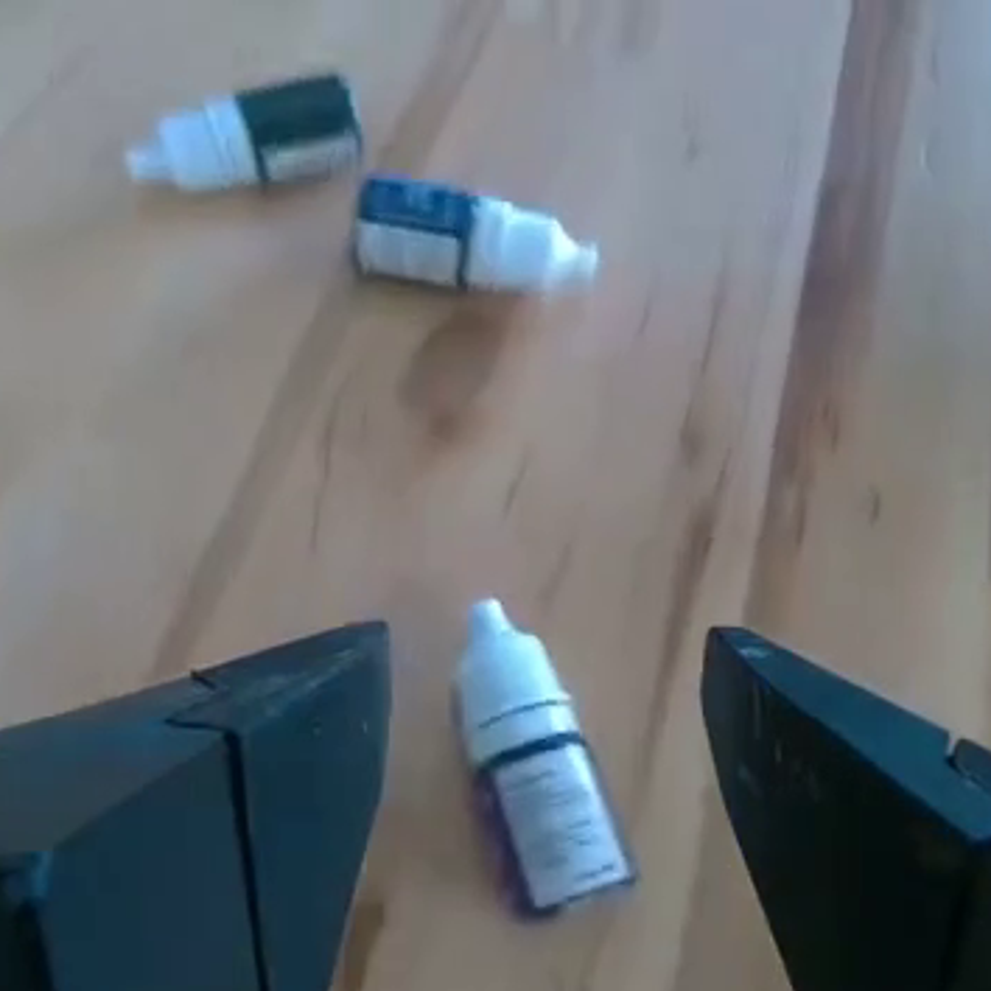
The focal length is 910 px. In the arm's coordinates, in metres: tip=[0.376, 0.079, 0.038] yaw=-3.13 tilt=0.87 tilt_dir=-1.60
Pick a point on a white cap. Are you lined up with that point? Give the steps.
White cap: at (516, 704)
Going straight down, the gripper lands at: (536, 724)
Offset right in the picture ≈ -0.003 m
Offset up in the picture ≈ 0.003 m
Picture right, in the arm's axes = (cos(yaw), sin(yaw)) = (cos(-3.13), sin(-3.13)) = (-1.000, -0.012)
Picture up, in the arm's axes = (-sin(yaw), cos(yaw)) = (0.012, -1.000)
Move = offset right × picture right + offset up × picture up = -0.003 × (-1.000, -0.012) + 0.003 × (0.012, -1.000) = (0.003, -0.003) m
Goal = tip + move = (0.376, 0.079) + (0.003, -0.003) = (0.379, 0.076) m
Distance to move = √(0.003² + (-0.003)²) = 0.004 m
Lined up (within 0.02 m)? 0.004 < 0.02, so yes
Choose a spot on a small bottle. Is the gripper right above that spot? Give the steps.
Small bottle: at (547, 813)
Going straight down, the gripper lands at: (536, 724)
Offset right in the picture ≈ 0.002 m
Offset up in the picture ≈ -0.013 m
Picture right, in the arm's axes = (cos(yaw), sin(yaw)) = (cos(-3.13), sin(-3.13)) = (-1.000, -0.012)
Picture up, in the arm's axes = (-sin(yaw), cos(yaw)) = (0.012, -1.000)
Move = offset right × picture right + offset up × picture up = 0.002 × (-1.000, -0.012) + (-0.013) × (0.012, -1.000) = (-0.002, 0.013) m
Goal = tip + move = (0.376, 0.079) + (-0.002, 0.013) = (0.374, 0.092) m
Distance to move = √((-0.002)² + 0.013²) = 0.013 m
Lined up (within 0.02 m)? 0.013 < 0.02, so yes
